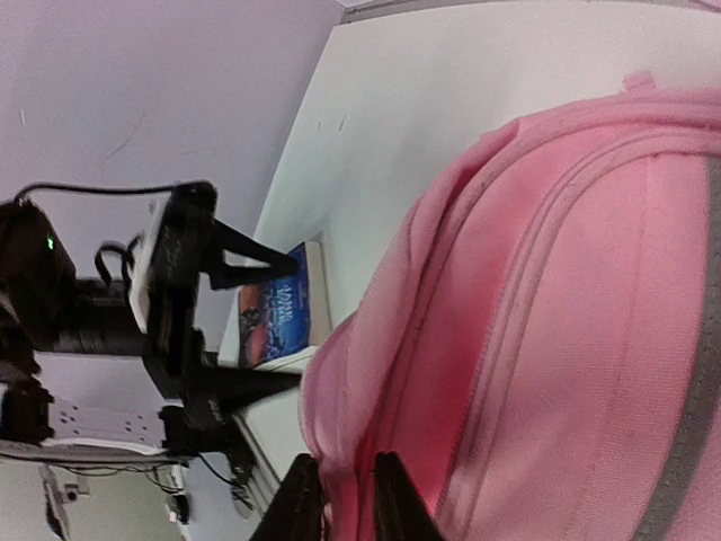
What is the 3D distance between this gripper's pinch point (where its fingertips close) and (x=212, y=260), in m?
0.242

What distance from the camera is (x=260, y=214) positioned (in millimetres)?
706

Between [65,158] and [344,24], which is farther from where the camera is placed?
[344,24]

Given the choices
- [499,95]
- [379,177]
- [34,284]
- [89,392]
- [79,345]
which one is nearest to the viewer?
[34,284]

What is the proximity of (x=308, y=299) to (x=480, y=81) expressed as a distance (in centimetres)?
32.7

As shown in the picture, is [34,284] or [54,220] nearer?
[34,284]

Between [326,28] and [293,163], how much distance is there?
0.897ft

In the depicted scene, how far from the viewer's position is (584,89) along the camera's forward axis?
0.271 metres

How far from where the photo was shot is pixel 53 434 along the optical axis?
1.209 feet

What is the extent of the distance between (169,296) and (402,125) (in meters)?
0.336

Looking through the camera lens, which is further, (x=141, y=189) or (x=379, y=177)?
(x=141, y=189)

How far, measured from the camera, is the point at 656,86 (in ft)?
0.720

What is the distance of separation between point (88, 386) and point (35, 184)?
0.417 m

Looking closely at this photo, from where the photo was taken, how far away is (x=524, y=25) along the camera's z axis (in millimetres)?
320

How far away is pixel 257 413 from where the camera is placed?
1.977 feet

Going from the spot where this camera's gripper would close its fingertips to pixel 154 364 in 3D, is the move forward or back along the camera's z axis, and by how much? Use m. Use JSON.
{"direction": "forward", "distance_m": 0.123}

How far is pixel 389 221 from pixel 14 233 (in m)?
0.362

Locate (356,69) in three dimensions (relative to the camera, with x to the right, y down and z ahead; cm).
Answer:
(0.7, -30.7, 53.7)

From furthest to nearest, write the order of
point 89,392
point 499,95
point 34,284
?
point 89,392, point 499,95, point 34,284

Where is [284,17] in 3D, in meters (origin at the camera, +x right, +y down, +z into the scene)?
(-0.119, -0.446, 0.576)

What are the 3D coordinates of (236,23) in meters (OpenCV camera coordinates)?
(-0.194, -0.414, 0.538)

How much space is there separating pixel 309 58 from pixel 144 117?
1.012ft

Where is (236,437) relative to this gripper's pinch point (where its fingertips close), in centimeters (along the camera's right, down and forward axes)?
(-20.6, 24.0, 52.4)

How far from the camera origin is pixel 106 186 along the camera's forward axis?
0.534 m

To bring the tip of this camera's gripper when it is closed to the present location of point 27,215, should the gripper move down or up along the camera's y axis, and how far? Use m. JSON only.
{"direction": "up", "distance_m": 0.083}

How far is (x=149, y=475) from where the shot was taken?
768 millimetres

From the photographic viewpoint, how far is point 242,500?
0.586 m
